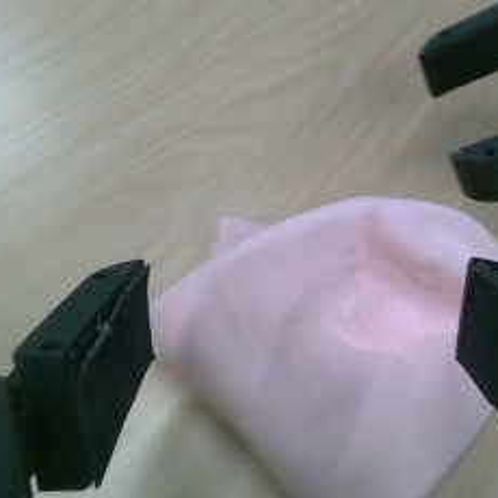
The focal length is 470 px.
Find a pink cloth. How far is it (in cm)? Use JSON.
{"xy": [306, 332], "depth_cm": 13.6}
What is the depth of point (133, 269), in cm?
9.2
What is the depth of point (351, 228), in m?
0.14
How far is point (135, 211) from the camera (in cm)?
17.7
